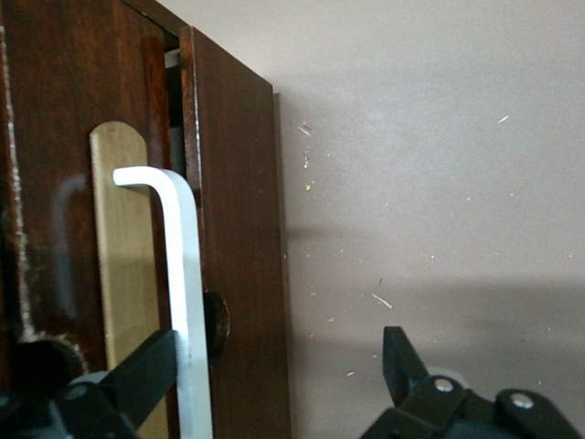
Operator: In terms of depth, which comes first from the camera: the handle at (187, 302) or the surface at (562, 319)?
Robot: The handle at (187, 302).
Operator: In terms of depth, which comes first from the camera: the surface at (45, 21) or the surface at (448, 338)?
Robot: The surface at (45, 21).
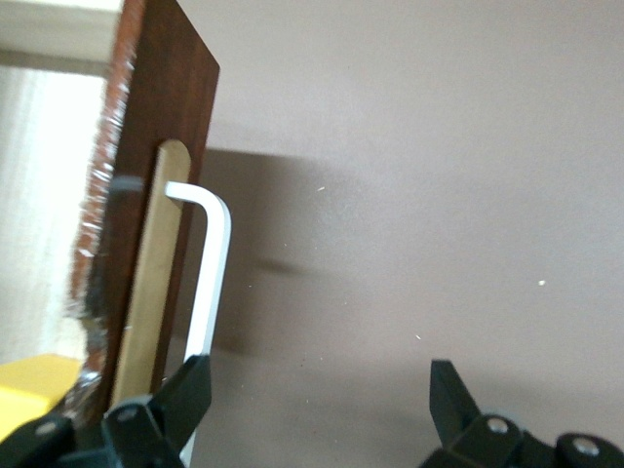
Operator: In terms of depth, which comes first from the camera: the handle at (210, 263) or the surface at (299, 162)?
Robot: The handle at (210, 263).
